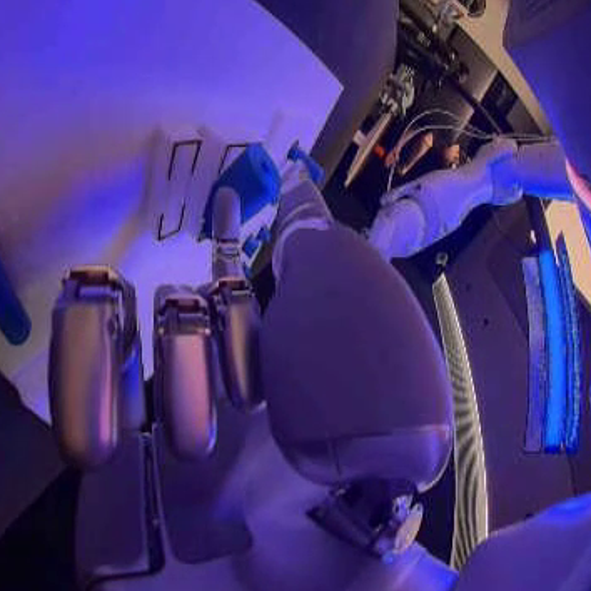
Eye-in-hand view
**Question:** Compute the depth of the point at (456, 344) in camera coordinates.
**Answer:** The depth is 81 in.

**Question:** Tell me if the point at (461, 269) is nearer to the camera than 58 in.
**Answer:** no

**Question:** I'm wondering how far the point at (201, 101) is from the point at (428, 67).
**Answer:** About 27 in apart.

